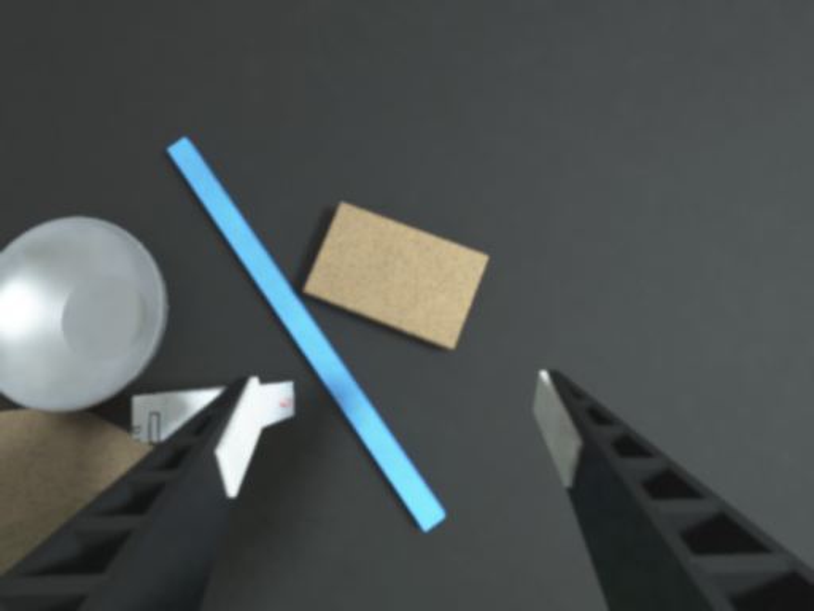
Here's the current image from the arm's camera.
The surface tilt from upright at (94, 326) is 90 degrees.
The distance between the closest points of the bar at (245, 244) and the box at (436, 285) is 0.7 cm.
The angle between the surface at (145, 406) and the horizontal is 1 degree.
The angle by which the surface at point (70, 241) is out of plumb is 41 degrees.
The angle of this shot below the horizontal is 82 degrees.
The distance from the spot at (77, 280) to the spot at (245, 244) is 10.5 cm.
